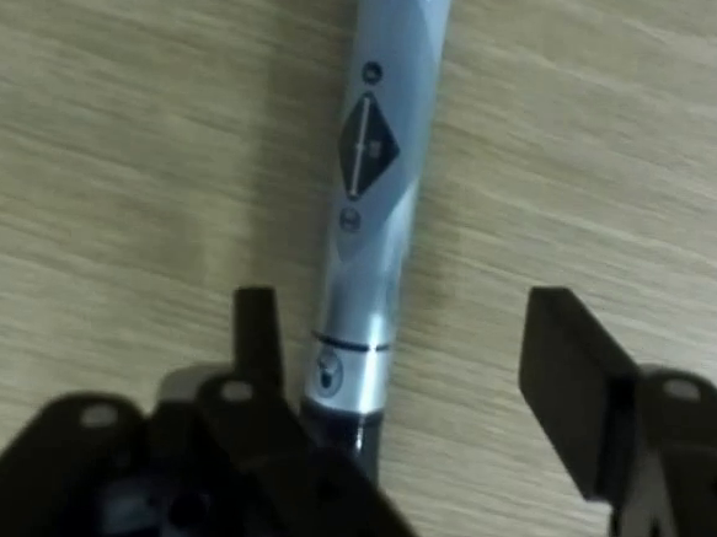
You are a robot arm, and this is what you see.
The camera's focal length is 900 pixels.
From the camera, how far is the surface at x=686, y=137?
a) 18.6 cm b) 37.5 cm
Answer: a) 18.6 cm
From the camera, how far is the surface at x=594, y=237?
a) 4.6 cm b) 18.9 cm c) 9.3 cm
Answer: b) 18.9 cm
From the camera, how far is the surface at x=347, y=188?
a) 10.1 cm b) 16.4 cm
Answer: b) 16.4 cm
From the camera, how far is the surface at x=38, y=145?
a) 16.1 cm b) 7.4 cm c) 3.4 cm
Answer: a) 16.1 cm
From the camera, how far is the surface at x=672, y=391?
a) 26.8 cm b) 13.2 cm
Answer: b) 13.2 cm
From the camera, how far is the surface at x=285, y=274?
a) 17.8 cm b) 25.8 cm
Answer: a) 17.8 cm
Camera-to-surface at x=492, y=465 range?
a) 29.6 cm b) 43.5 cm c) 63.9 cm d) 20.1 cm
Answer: d) 20.1 cm
